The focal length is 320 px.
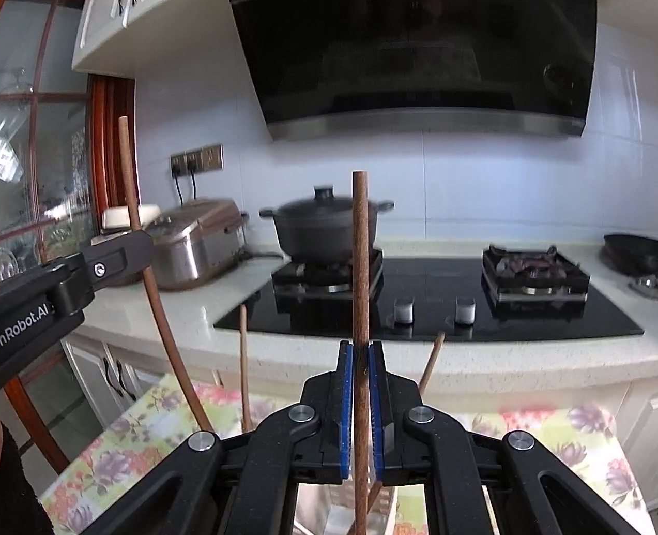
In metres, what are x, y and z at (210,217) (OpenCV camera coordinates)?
(-0.323, -0.134, 0.816)

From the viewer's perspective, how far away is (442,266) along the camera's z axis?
0.793 meters

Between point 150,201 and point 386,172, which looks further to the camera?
point 150,201

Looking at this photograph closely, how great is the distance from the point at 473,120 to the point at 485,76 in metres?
0.128

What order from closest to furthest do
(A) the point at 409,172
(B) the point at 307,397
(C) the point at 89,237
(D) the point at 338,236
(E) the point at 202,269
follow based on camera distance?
(B) the point at 307,397
(D) the point at 338,236
(E) the point at 202,269
(A) the point at 409,172
(C) the point at 89,237

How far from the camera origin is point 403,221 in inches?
37.18

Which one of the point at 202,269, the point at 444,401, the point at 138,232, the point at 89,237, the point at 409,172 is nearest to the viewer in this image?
the point at 138,232

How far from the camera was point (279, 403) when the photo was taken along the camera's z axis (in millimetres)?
496

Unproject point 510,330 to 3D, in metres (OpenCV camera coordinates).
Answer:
(0.292, 0.103, 0.450)

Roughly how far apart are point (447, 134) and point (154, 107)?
115.2cm

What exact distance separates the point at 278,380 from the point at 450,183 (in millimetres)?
725

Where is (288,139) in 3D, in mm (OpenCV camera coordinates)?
(-135, -409, 968)

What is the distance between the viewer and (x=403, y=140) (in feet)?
2.855

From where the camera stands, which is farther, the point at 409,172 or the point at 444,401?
the point at 409,172

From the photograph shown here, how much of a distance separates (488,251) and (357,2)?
67.7cm

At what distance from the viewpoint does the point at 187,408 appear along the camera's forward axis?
1.607 feet

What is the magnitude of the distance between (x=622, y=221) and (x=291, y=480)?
1177 mm

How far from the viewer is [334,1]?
1.820 feet

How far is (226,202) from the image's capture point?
2.968 ft

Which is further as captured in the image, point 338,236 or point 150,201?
point 150,201

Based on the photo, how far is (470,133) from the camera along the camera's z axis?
805 mm

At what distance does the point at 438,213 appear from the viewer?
0.905 meters

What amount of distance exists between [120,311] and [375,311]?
643 millimetres
